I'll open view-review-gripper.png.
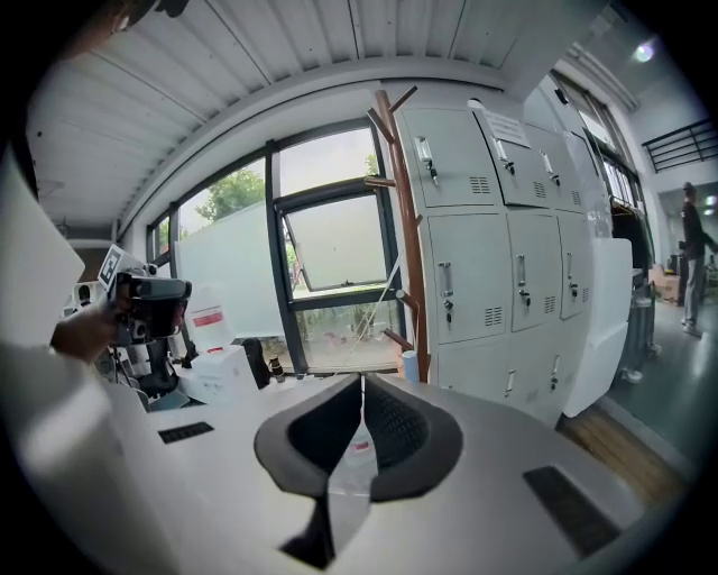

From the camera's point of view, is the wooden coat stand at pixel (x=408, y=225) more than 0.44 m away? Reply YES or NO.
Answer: NO
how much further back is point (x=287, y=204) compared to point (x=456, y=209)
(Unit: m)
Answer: Depth difference is 0.75 m.
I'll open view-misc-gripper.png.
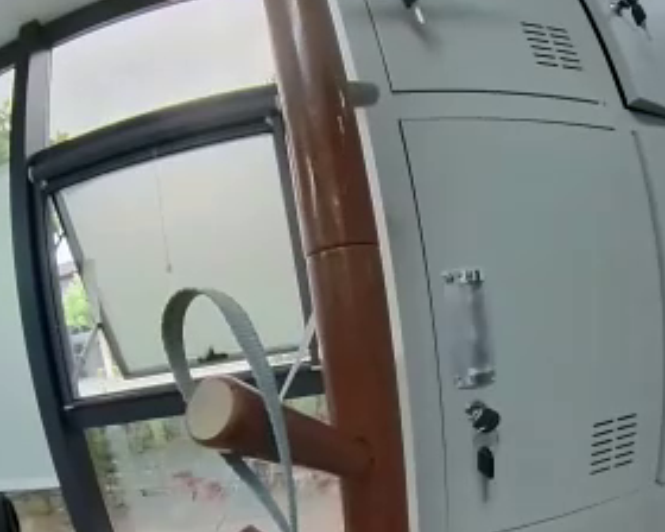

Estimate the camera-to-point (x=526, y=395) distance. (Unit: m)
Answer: 0.32 m or so.
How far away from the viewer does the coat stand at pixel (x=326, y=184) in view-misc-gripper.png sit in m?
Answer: It's roughly 0.16 m from the lens.
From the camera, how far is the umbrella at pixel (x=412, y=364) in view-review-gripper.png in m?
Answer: 0.35 m or so.
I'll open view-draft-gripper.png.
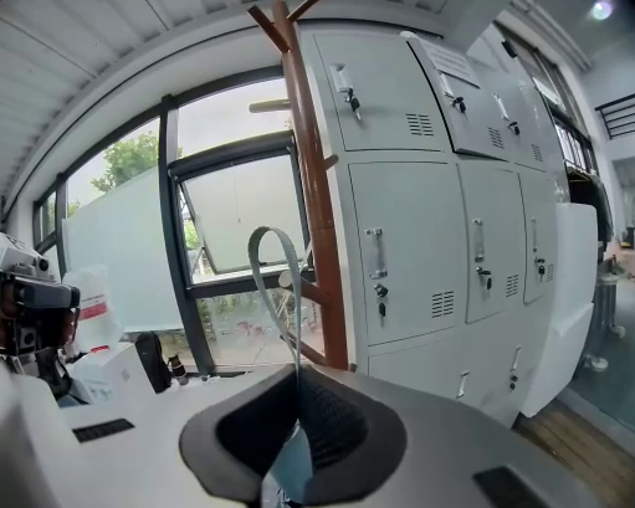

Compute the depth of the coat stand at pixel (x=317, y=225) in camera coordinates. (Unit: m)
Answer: Somewhere near 0.23 m.
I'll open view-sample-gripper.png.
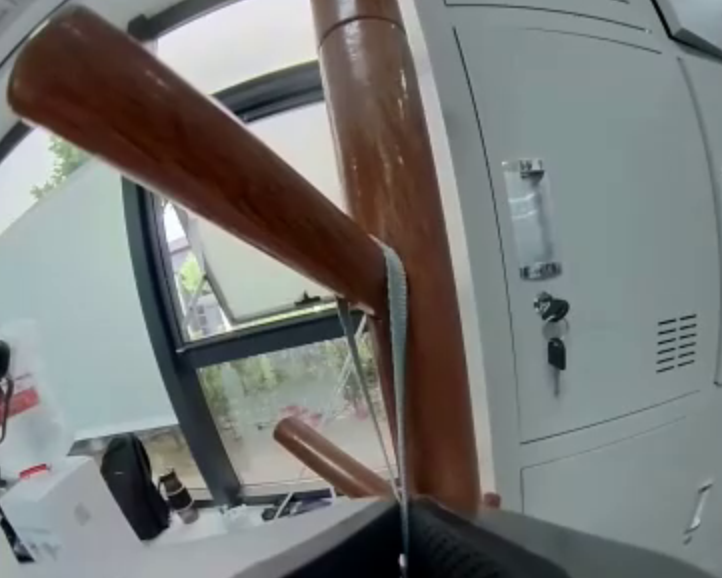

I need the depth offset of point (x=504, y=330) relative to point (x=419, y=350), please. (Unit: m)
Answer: by 0.15 m
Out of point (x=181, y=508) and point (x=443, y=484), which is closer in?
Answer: That's point (x=443, y=484).
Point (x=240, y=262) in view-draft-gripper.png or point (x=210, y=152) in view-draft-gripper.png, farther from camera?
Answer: The more distant is point (x=240, y=262) in view-draft-gripper.png.
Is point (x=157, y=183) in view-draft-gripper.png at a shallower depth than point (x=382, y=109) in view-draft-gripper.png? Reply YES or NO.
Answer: NO
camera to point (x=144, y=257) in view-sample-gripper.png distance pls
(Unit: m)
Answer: 1.02 m or so.
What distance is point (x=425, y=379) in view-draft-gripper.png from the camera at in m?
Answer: I'd estimate 0.45 m.
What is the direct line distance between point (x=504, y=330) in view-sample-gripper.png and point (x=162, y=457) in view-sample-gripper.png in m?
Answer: I'd say 1.54 m.
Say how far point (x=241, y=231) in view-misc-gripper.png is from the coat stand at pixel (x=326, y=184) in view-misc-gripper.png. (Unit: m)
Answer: Looks like 1.10 m.
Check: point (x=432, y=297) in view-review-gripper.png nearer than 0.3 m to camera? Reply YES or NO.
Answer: NO
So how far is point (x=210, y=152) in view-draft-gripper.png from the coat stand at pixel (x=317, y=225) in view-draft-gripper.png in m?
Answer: ~1.24 m
